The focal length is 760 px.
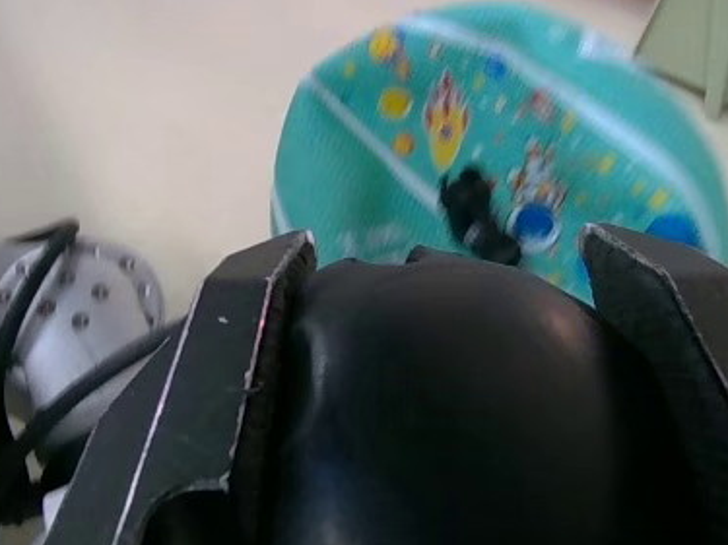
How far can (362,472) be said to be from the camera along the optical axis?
6.5cm

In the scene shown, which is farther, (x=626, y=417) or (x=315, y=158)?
(x=315, y=158)

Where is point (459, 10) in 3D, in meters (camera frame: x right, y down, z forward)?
(0.036, -0.098, 0.277)

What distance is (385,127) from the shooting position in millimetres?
287

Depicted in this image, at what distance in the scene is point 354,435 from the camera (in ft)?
0.22

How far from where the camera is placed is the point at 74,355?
254mm

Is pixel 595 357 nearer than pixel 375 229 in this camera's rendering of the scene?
Yes

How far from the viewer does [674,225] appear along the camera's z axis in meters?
0.23

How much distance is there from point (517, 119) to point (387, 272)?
19.3cm

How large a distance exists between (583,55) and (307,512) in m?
0.22

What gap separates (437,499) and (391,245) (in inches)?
8.65

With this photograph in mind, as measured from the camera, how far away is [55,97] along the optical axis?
1.583 ft

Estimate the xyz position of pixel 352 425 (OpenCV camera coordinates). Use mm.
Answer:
(-1, 13, 67)

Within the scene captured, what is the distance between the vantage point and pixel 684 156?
9.41 inches

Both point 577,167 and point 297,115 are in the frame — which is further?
point 297,115

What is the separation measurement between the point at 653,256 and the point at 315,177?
0.23m

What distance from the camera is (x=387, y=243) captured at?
28.2 cm
